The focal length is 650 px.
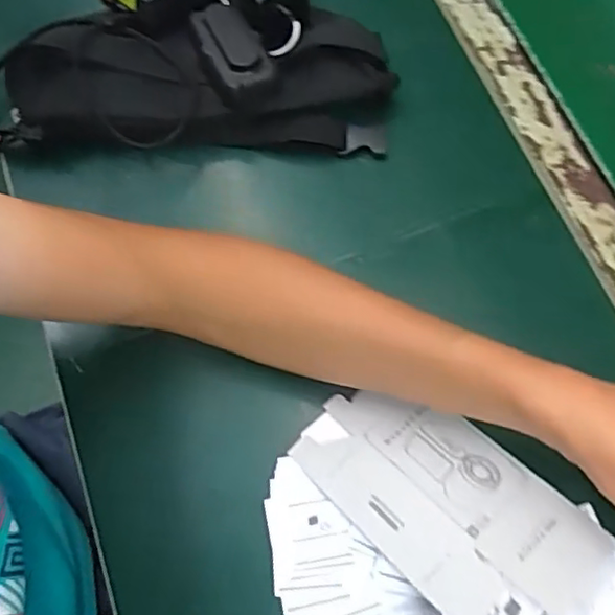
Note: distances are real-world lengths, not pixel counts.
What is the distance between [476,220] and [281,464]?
24.0 centimetres

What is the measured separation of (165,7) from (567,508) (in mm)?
473

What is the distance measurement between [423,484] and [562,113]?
337mm

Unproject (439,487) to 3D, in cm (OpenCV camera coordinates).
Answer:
(8.2, 11.1, 40.4)

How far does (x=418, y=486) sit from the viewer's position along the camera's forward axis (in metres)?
0.408

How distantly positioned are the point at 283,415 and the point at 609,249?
276 millimetres

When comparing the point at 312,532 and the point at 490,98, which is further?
the point at 490,98

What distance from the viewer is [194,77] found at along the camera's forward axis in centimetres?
52.5

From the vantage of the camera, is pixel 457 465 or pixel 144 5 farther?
pixel 144 5

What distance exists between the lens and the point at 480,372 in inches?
13.78

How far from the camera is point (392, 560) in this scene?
0.392 m

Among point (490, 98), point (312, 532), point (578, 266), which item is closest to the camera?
point (312, 532)

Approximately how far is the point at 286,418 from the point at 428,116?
0.899ft

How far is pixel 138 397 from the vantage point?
0.493 m

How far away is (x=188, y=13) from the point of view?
0.528m

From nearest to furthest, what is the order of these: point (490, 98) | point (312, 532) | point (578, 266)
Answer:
1. point (312, 532)
2. point (578, 266)
3. point (490, 98)

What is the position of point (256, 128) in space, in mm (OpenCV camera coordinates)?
(-39, -141, 510)

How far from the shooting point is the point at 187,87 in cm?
52.1

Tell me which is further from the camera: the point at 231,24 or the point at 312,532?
the point at 231,24

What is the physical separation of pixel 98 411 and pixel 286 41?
1.059ft

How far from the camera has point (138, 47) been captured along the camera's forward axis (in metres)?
0.524

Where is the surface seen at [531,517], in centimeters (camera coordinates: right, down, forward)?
(13.3, 12.3, 38.5)

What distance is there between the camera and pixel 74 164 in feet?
1.740
